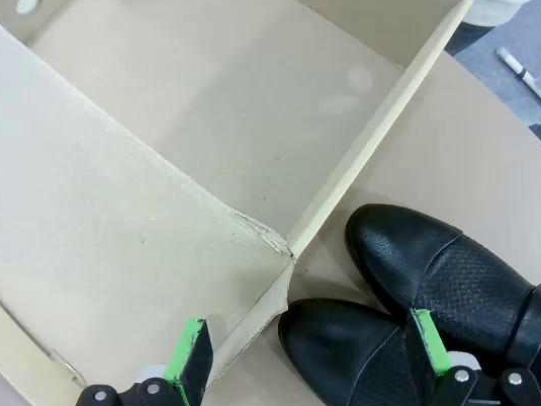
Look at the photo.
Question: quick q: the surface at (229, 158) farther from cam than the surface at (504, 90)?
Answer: no

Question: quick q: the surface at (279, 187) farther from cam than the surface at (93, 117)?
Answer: yes

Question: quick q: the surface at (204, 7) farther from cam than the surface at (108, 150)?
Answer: yes

